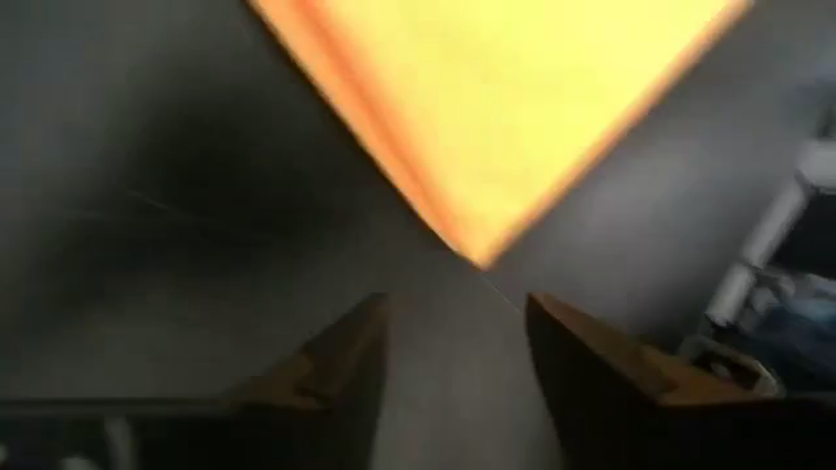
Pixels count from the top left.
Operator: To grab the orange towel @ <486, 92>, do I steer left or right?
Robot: right
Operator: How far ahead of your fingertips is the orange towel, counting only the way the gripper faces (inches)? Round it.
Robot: 3 in
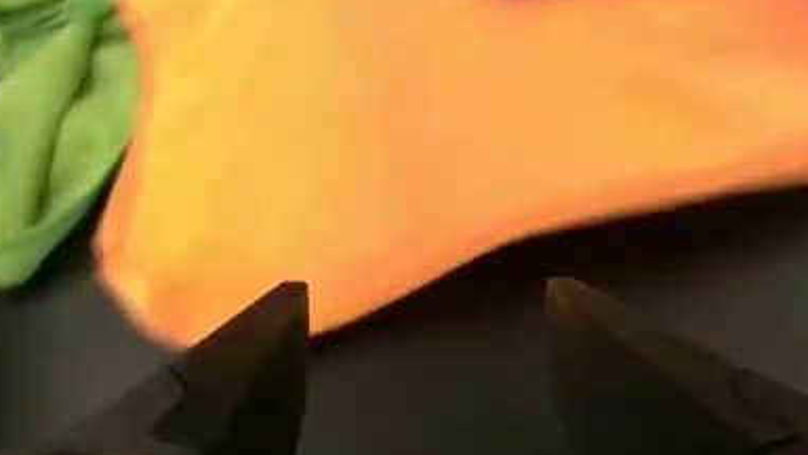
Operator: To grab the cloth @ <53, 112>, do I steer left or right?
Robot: left
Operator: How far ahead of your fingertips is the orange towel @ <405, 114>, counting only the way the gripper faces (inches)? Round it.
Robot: 4 in
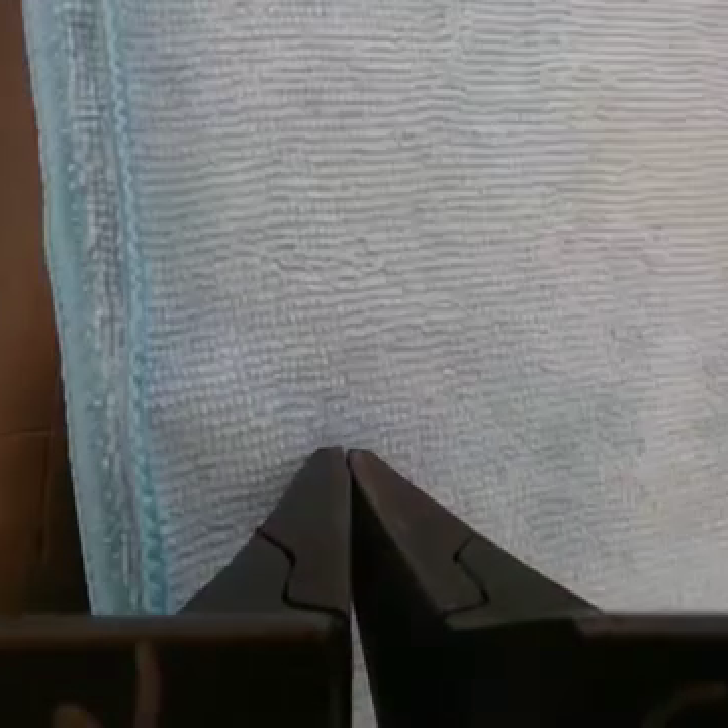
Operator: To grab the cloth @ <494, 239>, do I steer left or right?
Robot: right
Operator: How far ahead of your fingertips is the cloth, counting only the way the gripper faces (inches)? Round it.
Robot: 1 in
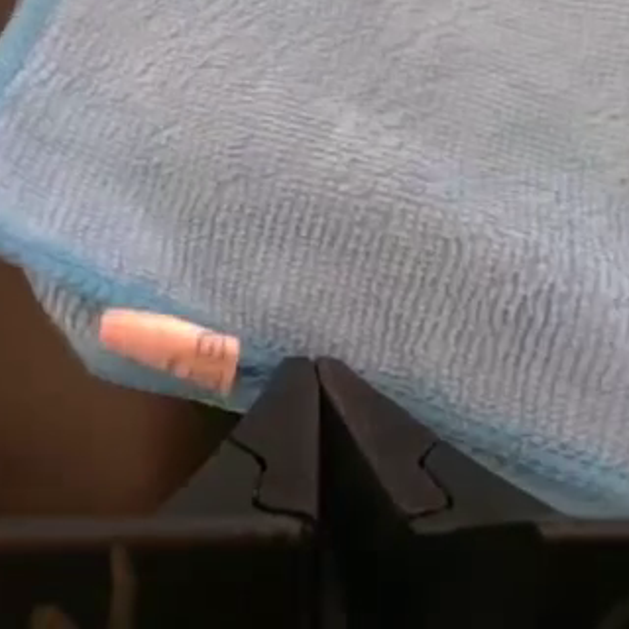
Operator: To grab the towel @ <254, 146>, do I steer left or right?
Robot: left
